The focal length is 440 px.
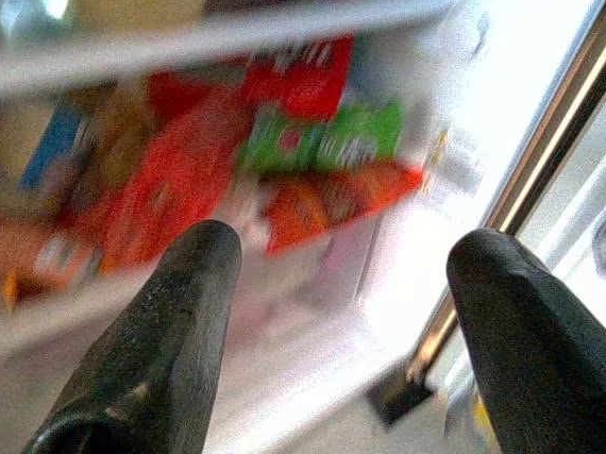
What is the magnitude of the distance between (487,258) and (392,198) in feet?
1.359

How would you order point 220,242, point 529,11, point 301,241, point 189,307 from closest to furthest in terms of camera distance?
1. point 189,307
2. point 220,242
3. point 529,11
4. point 301,241

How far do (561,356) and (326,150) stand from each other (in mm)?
395

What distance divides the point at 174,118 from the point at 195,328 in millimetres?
376

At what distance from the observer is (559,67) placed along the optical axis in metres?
0.360

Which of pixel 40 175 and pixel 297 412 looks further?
pixel 297 412

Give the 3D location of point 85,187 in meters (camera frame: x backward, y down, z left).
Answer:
(-0.408, -0.037, 0.203)

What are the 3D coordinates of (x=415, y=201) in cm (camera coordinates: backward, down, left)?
(-53.0, -3.1, -13.8)

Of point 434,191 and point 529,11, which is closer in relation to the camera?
point 529,11

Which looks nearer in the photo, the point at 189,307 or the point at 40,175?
the point at 189,307

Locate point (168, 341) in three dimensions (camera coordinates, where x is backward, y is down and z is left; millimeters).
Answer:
(-61, 16, 19)

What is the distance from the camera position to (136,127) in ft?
1.321

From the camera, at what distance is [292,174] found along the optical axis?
451 mm

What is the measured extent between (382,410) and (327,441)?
10.0 centimetres

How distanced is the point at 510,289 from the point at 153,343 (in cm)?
6.1

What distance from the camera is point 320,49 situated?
1.276 ft

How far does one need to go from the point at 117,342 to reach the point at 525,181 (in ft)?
1.446

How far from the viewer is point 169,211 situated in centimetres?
39.3

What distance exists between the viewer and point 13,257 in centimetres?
36.1

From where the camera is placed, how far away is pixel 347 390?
0.631 meters

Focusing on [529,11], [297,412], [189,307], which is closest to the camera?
[189,307]

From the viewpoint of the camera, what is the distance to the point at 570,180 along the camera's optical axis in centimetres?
37.9

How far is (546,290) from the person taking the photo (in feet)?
0.238
